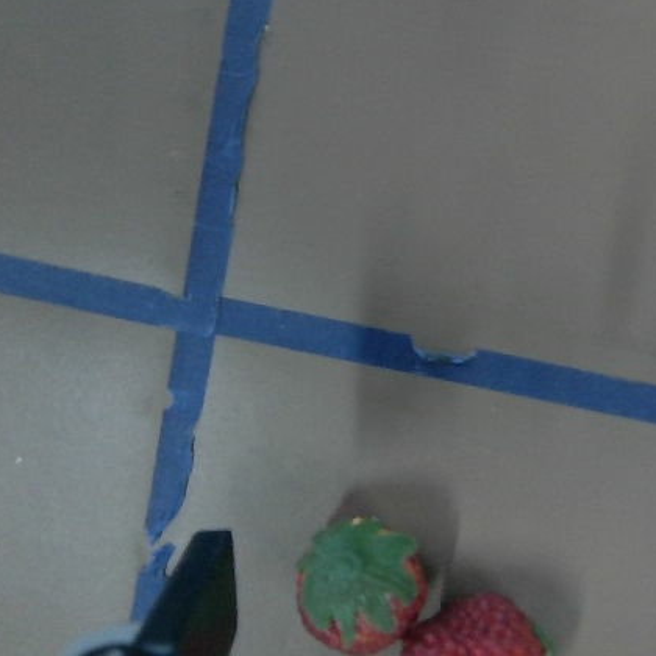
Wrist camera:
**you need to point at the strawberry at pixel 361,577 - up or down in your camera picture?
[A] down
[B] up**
A

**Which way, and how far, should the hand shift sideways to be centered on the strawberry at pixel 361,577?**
1.9 cm left

